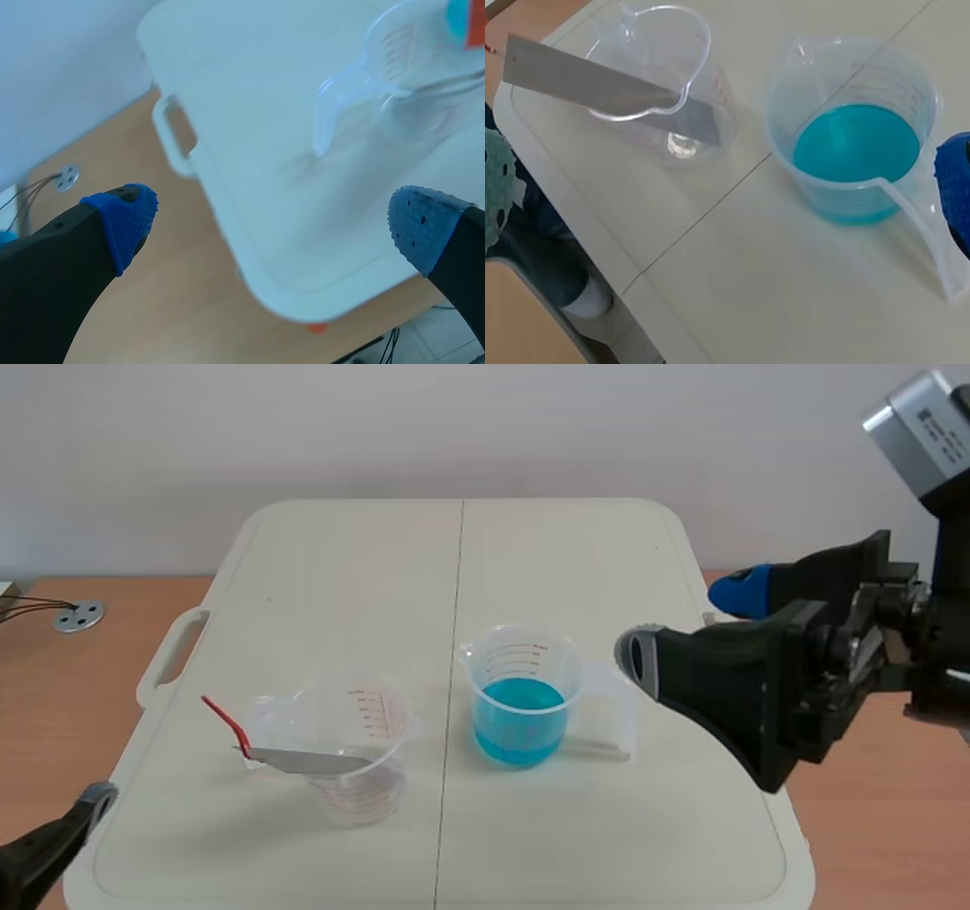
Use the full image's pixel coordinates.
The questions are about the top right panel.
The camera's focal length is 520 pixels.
### How far from the plate at [599, 81] is the spot at pixel [829, 289]?
A: 19.9 centimetres
B: 11.1 centimetres
A

### Distance of the spot at pixel [767, 16] relative to the spot at pixel [606, 295]?
A: 188.4 centimetres
B: 119.1 centimetres
C: 75.3 centimetres
B

### What's the distance from my viewpoint to the spot at pixel [564, 84]?
A: 32.8 centimetres
B: 66.8 centimetres
A

### Can you measure the spot at pixel [743, 243] to the spot at pixel [562, 359]?
A: 33.6 centimetres
B: 50.2 centimetres
A

### the plate at [599, 81] or the spot at pixel [606, 295] nearer to camera
A: the spot at pixel [606, 295]
B: the plate at [599, 81]
B

### what is distance of the spot at pixel [767, 16] to the camera
A: 87.3 centimetres
B: 43.8 centimetres
B

### what is the distance from camera to the spot at pixel [562, 359] minus the distance to the spot at pixel [673, 153]
A: 41.5 centimetres
B: 84.3 centimetres
C: 20.4 centimetres
C

